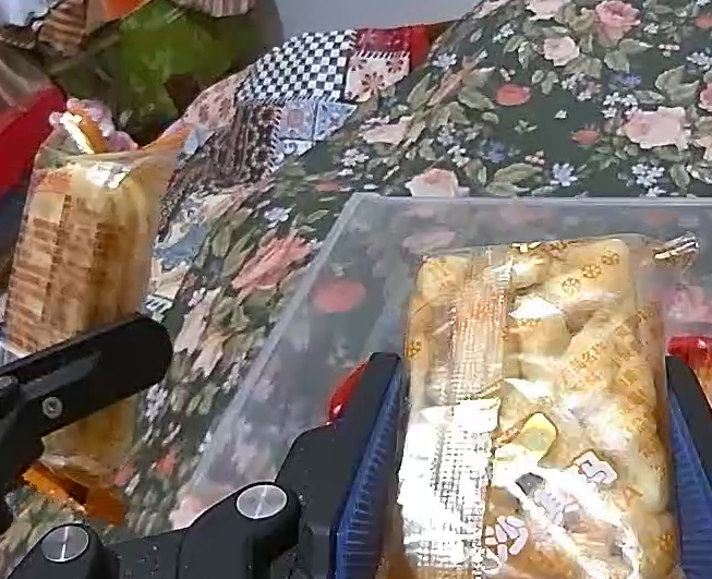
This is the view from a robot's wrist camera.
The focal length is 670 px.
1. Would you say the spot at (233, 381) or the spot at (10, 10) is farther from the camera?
The spot at (10, 10).
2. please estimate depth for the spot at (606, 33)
55.1 cm.
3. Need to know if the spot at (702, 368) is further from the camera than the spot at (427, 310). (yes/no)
Yes.
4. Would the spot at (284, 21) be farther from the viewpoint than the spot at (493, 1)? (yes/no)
Yes.
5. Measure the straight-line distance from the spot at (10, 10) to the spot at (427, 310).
182.2 cm.
